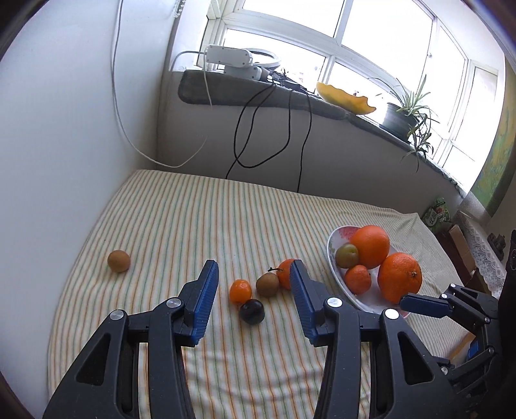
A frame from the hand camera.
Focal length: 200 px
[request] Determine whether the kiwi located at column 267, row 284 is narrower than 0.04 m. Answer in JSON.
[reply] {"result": true}
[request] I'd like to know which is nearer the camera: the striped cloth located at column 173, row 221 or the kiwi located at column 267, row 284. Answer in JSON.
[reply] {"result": "kiwi"}
